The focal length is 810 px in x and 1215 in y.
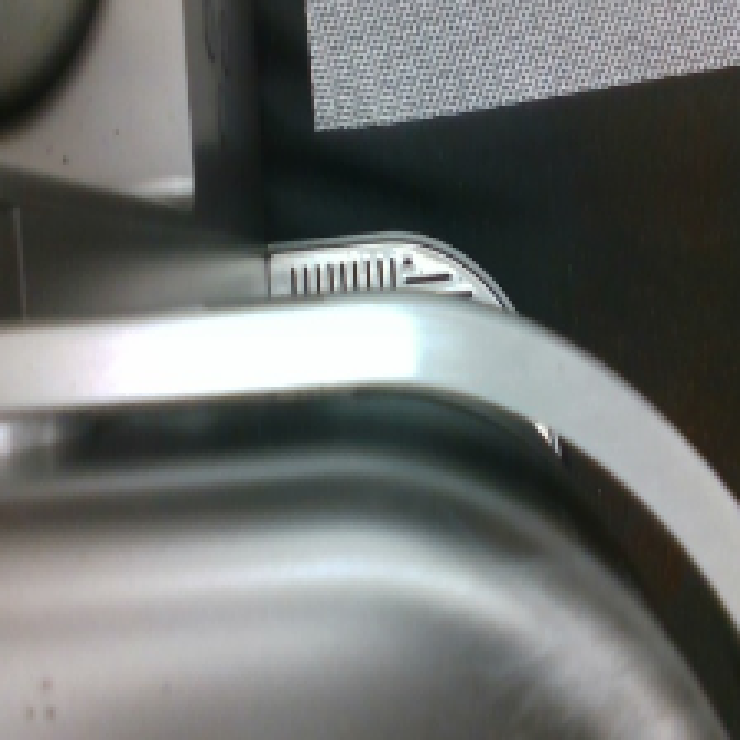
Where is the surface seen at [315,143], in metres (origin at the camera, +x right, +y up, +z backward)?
(-0.032, 0.072, -0.386)

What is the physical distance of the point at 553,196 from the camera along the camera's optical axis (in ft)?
1.26

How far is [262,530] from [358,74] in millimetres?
313

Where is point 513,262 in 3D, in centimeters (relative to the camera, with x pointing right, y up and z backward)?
(6.3, 3.4, -38.5)

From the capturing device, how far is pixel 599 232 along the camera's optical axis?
1.257ft

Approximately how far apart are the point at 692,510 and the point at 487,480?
0.03m

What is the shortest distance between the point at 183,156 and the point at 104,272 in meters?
0.08

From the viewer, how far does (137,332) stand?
101mm

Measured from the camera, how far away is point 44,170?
25.8 cm

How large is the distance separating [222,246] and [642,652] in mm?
230

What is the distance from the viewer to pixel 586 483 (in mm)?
390

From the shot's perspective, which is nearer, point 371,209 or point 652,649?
point 652,649

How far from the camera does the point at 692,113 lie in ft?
1.24

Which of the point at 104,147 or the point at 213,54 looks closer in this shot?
the point at 104,147

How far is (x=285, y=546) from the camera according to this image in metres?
0.09

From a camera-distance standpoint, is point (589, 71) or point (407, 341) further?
point (589, 71)

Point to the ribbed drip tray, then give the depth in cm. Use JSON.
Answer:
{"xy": [355, 272], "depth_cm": 36.8}

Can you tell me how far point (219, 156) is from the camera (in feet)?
0.96
